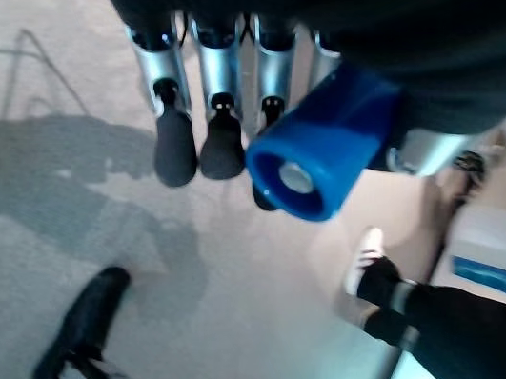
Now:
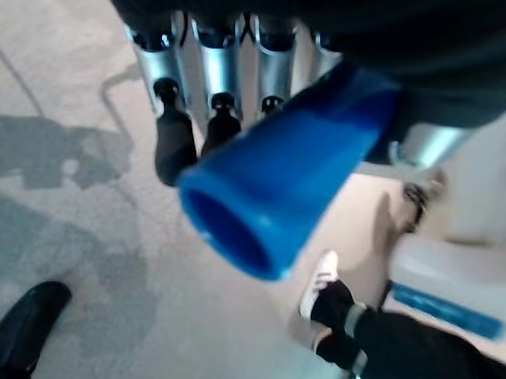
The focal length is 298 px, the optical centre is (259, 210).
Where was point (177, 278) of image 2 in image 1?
[223, 260]
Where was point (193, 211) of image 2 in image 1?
moved
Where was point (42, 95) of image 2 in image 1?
[88, 93]
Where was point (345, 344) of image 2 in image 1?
[393, 320]
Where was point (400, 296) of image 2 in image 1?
[461, 271]
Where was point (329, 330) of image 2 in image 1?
[376, 307]
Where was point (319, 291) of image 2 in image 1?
[364, 268]
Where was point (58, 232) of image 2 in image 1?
[114, 221]
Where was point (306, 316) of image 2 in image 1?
[351, 293]
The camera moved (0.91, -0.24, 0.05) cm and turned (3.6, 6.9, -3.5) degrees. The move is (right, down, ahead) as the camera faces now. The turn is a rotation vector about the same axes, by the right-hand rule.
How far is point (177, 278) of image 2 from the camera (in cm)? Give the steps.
In image 1: (223, 260)
Lens distortion: small
Corrected for the turn = (223, 260) rotated by (-3.6, -6.9, 3.5) degrees = (181, 277)
Shift in x = 181 − 177 = 4 px, too small to triangulate
Estimated depth ≈ 64.7 cm
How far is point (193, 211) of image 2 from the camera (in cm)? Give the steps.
In image 1: it moved, so can't triangulate
Estimated depth ≈ 8.2 cm
